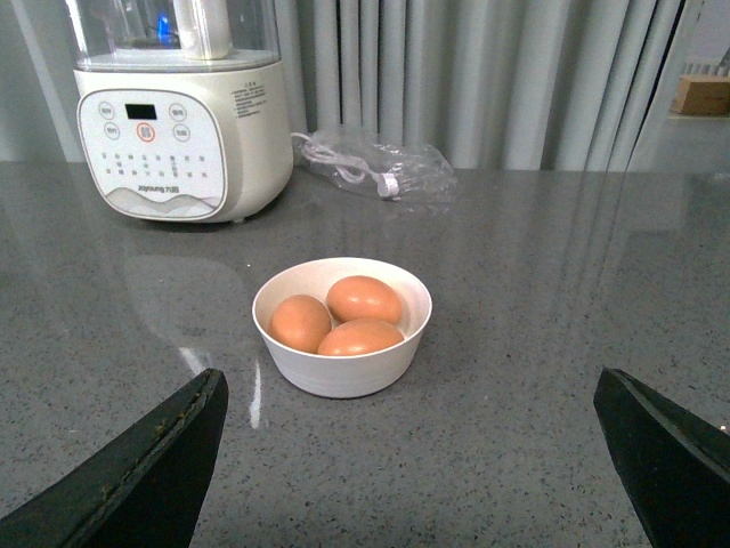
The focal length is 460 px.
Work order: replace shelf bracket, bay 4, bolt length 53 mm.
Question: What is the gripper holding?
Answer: Nothing

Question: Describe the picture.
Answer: A white bowl of brown eggs sits on a dark speckled countertop between two dark gripper fingers, with a white kitchen appliance and a clear plastic bag behind it.

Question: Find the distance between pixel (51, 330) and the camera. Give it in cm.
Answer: 35.2 cm

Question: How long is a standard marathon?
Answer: About 42.2 km

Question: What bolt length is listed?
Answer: 53 mm

